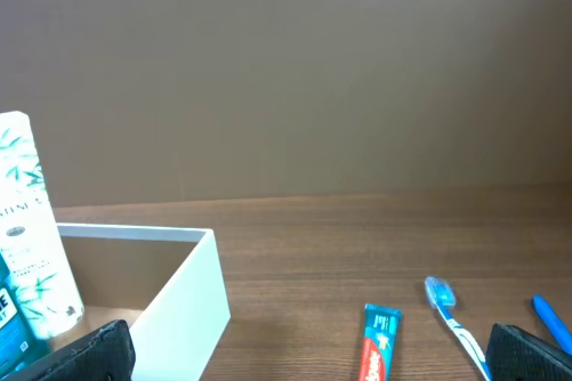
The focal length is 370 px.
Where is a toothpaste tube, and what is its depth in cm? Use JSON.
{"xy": [383, 317], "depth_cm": 34.8}
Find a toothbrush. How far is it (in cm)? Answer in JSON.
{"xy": [441, 296], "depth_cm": 37.2}
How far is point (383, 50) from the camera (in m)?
0.531
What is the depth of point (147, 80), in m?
0.541
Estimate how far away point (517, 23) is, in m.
0.519
